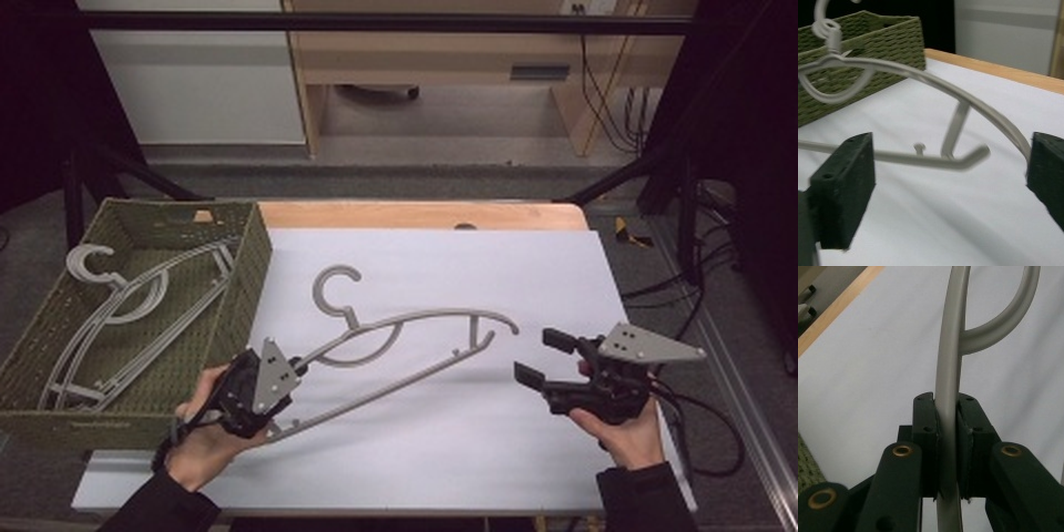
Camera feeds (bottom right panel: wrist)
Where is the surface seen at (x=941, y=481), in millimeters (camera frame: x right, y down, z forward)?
(4, 29, 84)

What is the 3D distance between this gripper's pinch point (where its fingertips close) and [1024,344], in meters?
0.171

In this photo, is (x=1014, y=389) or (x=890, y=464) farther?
(x=1014, y=389)

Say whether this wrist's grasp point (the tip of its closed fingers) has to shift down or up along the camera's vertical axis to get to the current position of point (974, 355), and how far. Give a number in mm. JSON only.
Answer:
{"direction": "up", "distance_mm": 55}

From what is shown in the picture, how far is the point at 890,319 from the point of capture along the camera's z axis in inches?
13.74

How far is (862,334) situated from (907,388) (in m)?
0.141

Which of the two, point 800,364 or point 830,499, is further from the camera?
point 800,364

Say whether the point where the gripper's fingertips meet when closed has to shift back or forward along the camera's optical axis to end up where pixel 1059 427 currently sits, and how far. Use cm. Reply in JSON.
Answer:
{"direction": "forward", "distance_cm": 8.3}

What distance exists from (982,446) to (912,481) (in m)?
0.027

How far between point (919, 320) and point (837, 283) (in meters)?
1.840

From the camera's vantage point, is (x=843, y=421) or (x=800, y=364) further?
(x=800, y=364)

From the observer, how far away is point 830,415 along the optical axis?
302mm

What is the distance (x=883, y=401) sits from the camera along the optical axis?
0.915ft

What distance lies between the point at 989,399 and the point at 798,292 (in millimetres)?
1408

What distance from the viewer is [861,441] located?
0.865 feet

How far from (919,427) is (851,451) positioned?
0.678 feet

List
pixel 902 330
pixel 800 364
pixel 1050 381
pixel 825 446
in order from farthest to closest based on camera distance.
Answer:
pixel 800 364, pixel 902 330, pixel 825 446, pixel 1050 381

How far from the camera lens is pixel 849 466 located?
0.835 feet

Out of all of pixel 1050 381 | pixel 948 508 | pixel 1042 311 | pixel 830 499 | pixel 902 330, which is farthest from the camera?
pixel 902 330

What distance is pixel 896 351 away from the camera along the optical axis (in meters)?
0.311

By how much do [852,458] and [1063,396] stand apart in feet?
0.701

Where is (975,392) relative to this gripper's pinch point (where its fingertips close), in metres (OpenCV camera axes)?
(0.040, -0.013, 0.126)

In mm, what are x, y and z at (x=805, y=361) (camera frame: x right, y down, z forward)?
(-206, -61, 382)

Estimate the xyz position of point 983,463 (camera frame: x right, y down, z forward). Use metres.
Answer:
(0.017, 0.021, 0.077)

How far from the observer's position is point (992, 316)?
27.9 cm

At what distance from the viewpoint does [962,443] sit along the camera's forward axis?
0.267ft

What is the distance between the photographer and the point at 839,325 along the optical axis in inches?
15.55
